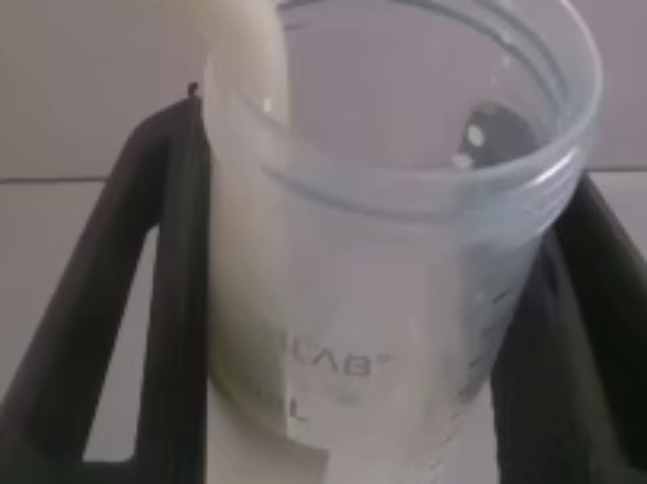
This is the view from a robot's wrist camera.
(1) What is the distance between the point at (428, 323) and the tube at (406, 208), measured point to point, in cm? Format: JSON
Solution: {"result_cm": 1.5}
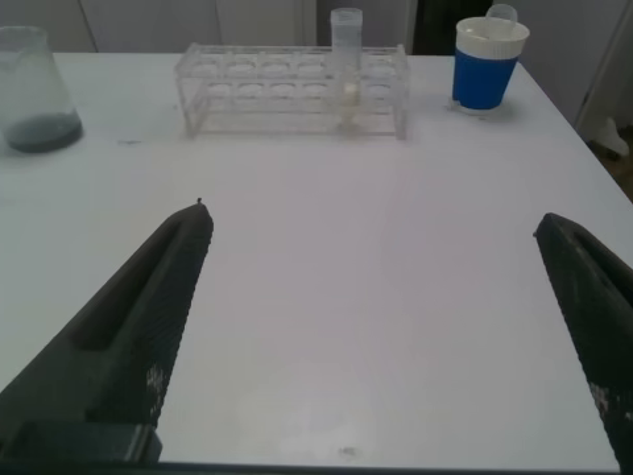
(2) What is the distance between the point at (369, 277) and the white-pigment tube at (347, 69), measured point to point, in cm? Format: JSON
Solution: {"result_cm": 23.7}
